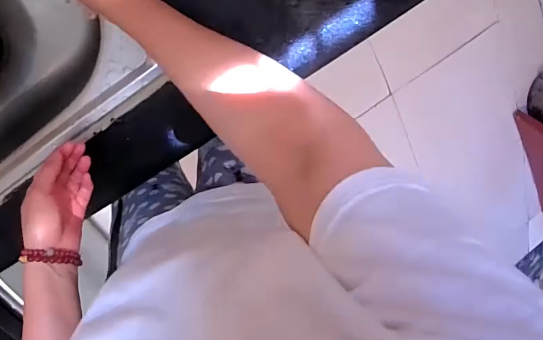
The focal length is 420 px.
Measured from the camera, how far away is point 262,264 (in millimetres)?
283

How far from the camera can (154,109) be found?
0.521 meters

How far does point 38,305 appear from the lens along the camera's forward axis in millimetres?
366

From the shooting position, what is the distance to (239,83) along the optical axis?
0.319 metres

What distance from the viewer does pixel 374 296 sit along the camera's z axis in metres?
0.205

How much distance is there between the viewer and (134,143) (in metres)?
0.530

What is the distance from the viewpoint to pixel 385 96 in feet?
4.769

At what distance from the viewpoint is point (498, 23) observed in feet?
4.695

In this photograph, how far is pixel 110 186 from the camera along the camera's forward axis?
0.542 metres
